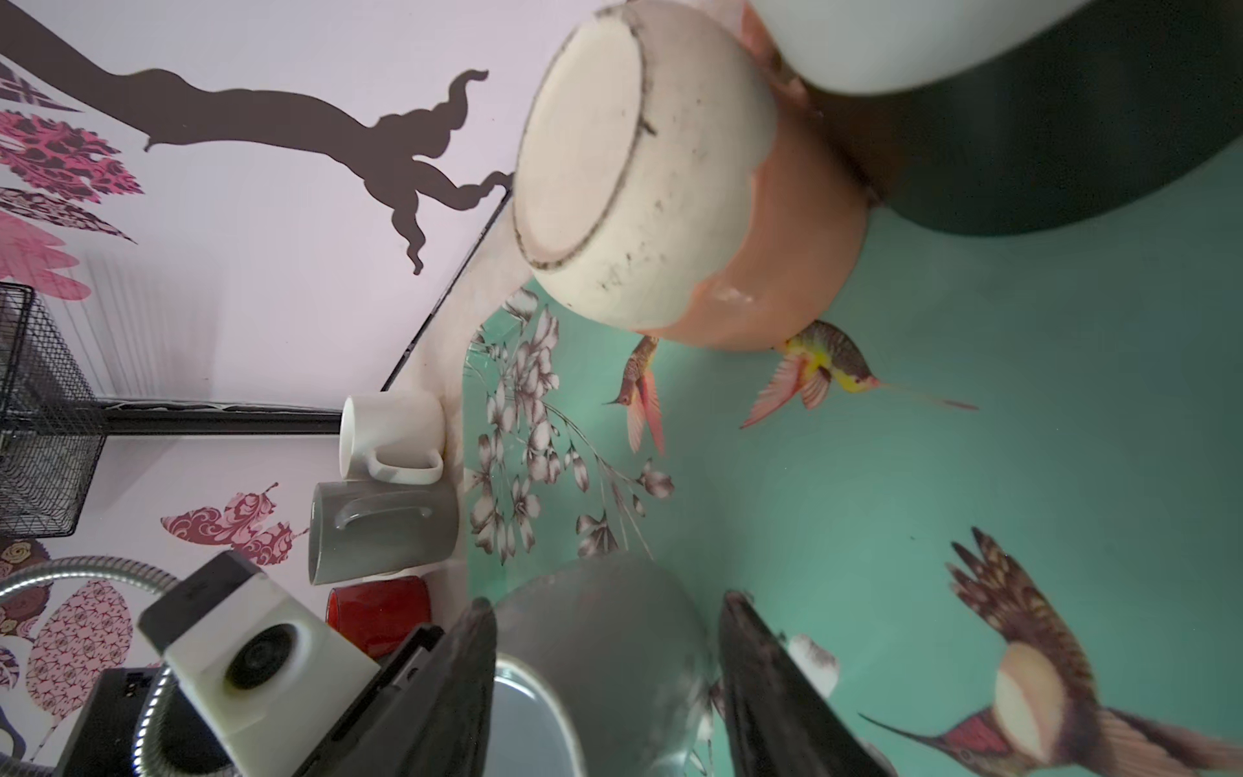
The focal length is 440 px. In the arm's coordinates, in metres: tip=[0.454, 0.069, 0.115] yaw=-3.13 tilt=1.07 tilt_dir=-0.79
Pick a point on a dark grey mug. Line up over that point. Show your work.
Dark grey mug: pixel (382, 527)
Spot straight below the gripper: (825, 570)
Error right in the image ≈ -0.356 m
Error up in the image ≈ -0.012 m (as if seen from straight overhead; perspective puts the point's pixel above the landing spot)
Image right, in the arm's axes = (cos(yaw), sin(yaw)) = (cos(-3.13), sin(-3.13)) = (-1.000, -0.012)
Image up, in the arm's axes = (-sin(yaw), cos(yaw)) = (0.012, -1.000)
Move = error right * image right + error up * image up = -0.356 * (-1.000, -0.012) + (-0.012) * (0.012, -1.000) = (0.356, 0.016) m
Target = tip + move = (0.454, 0.069) + (0.356, 0.016) = (0.810, 0.085) m
Length of the move = sqrt(0.356^2 + 0.016^2) = 0.356 m
Lined up to begin with (within 0.02 m)? 0.356 >= 0.02, so no
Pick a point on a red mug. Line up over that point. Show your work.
Red mug: pixel (377, 610)
Spot straight below the gripper: (825, 570)
Error right in the image ≈ -0.433 m
Error up in the image ≈ -0.094 m
Image right, in the arm's axes = (cos(yaw), sin(yaw)) = (cos(-3.13), sin(-3.13)) = (-1.000, -0.012)
Image up, in the arm's axes = (-sin(yaw), cos(yaw)) = (0.012, -1.000)
Move = error right * image right + error up * image up = -0.433 * (-1.000, -0.012) + (-0.094) * (0.012, -1.000) = (0.432, 0.099) m
Target = tip + move = (0.454, 0.069) + (0.432, 0.099) = (0.886, 0.168) m
Length of the move = sqrt(0.432^2 + 0.099^2) = 0.443 m
Lined up to begin with (within 0.02 m)? 0.443 >= 0.02, so no
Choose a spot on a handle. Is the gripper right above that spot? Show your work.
Handle: pixel (408, 476)
Spot straight below the gripper: (825, 570)
Error right in the image ≈ -0.367 m
Error up in the image ≈ 0.029 m
Image right, in the arm's axes = (cos(yaw), sin(yaw)) = (cos(-3.13), sin(-3.13)) = (-1.000, -0.012)
Image up, in the arm's axes = (-sin(yaw), cos(yaw)) = (0.012, -1.000)
Move = error right * image right + error up * image up = -0.367 * (-1.000, -0.012) + 0.029 * (0.012, -1.000) = (0.367, -0.025) m
Target = tip + move = (0.454, 0.069) + (0.367, -0.025) = (0.821, 0.044) m
Length of the move = sqrt(0.367^2 + (-0.025)^2) = 0.368 m
Lined up (within 0.02 m)? 0.368 >= 0.02, so no
